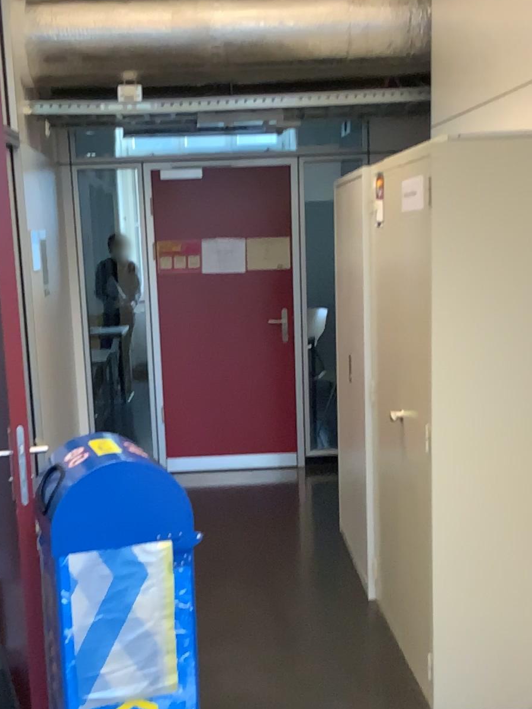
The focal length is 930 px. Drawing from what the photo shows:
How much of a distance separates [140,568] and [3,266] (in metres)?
1.19

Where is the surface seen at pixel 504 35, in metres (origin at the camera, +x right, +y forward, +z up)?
(0.92, 3.71, 1.23)

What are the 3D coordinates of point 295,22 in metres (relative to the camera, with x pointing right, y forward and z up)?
(0.15, 5.00, 1.74)

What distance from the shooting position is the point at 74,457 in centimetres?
251

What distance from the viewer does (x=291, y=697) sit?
3233mm

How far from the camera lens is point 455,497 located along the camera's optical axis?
10.1ft

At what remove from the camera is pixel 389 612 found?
12.8ft

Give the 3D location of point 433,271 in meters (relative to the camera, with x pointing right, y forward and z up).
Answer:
(0.52, 2.95, 0.26)

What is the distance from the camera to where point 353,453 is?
14.6 ft

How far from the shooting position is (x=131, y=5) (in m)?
4.70

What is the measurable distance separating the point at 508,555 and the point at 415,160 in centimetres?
145

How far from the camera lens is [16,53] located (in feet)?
15.8

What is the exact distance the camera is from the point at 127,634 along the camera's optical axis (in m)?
2.42

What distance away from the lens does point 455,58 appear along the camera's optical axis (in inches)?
173

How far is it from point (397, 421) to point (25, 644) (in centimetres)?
170

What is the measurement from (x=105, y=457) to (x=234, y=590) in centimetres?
201
